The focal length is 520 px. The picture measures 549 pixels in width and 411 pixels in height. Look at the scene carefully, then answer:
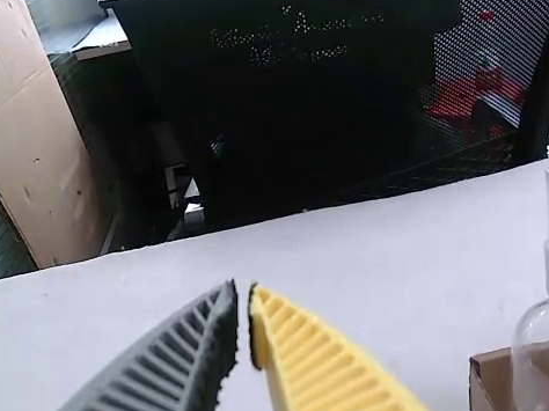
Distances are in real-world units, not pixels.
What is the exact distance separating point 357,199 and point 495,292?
32.6cm

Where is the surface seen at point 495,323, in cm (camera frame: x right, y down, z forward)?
(12.9, 6.9, 31.0)

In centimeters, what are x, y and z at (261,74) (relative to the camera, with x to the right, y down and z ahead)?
(-1.4, -13.3, 53.0)

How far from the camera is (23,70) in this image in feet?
3.296

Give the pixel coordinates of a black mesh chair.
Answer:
(365,70)

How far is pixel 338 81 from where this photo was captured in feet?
1.785

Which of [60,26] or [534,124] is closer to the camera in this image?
[534,124]

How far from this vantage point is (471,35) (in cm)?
51.9

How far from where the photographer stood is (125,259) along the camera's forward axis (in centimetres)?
42.5

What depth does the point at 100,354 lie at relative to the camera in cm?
34.0

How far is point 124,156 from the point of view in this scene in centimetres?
143.2

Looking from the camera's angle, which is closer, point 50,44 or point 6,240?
point 6,240

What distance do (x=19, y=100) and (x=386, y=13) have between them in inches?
29.34

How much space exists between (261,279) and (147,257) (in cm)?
10.4

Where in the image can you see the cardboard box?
(492,405)

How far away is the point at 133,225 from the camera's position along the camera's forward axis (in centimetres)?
139.0

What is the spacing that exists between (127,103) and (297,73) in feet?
3.615

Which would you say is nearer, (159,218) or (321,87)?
(321,87)

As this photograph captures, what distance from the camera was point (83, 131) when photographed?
3.980 ft
